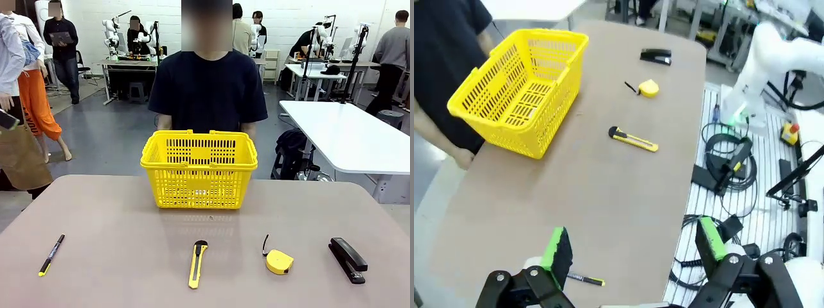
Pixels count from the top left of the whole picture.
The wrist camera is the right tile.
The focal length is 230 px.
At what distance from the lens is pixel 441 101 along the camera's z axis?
0.580 meters

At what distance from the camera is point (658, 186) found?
1.883 ft

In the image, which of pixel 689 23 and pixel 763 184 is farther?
pixel 689 23

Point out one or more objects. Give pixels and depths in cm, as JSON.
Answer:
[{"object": "thin black pen", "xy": [583, 280], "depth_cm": 44.7}]

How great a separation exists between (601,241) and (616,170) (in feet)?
0.606

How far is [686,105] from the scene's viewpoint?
2.351ft

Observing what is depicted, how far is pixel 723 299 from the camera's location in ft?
0.223

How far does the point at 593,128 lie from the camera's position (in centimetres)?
65.3

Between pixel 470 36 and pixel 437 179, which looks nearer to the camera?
pixel 470 36

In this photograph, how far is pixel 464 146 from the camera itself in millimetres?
742

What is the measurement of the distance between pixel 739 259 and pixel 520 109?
71.3cm

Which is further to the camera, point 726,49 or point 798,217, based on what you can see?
point 726,49

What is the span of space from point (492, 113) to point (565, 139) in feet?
0.767

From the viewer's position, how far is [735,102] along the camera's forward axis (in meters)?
0.844

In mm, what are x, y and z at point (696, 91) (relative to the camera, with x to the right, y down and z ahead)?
(273, -224, 753)

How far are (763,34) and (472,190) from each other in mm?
1018

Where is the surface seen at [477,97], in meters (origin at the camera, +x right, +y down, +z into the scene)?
(-0.372, -0.154, 0.522)

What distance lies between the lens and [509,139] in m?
0.498
